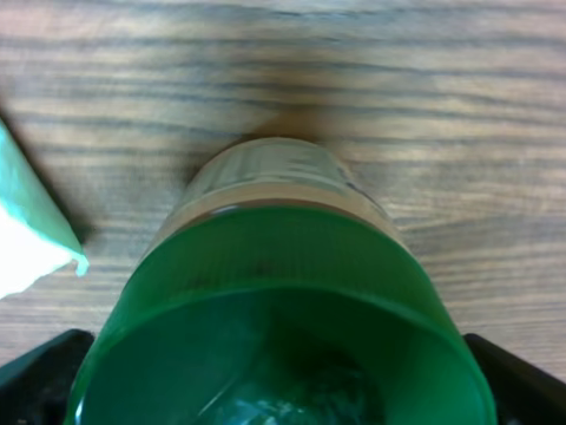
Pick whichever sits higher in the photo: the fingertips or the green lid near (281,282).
The green lid near (281,282)
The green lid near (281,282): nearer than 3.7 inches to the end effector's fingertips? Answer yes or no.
Yes
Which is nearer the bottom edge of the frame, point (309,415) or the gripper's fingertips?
Point (309,415)
